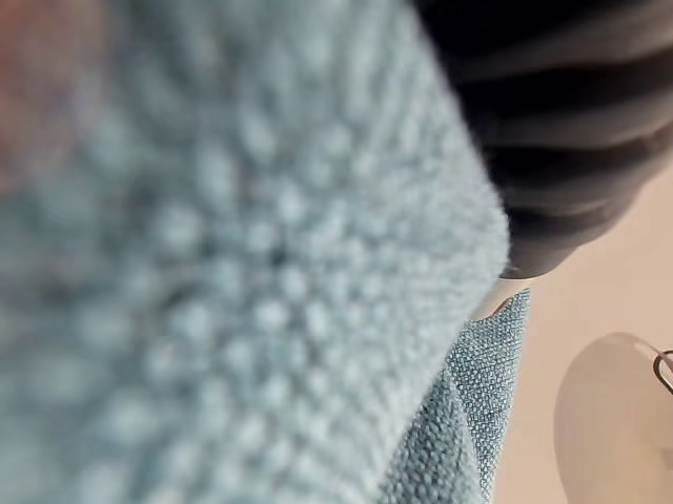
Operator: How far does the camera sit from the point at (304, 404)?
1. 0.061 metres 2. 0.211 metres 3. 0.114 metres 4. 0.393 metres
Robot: 1.
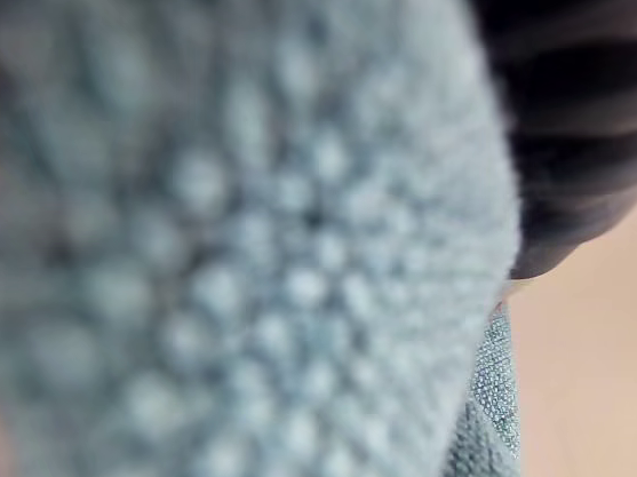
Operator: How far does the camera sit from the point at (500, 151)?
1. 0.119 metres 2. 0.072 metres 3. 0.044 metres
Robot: 2.
